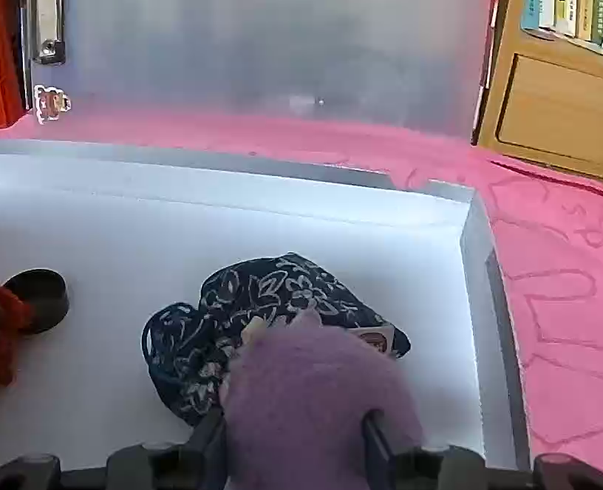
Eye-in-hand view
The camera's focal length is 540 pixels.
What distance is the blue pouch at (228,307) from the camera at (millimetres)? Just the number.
184
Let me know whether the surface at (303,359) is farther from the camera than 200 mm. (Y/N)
N
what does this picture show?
A gripper's dark fingers are around a fuzzy purple object in front of a dark floral fabric item, inside a white box lid or tray on a pink surface.
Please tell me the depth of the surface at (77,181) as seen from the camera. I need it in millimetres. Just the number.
305
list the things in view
Fuzzy purple object, dark floral fabric item, white tray, black round object, something red, pink cloth, translucent bin, wooden cabinet, books and gripper fingers.
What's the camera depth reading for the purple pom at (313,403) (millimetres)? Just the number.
128
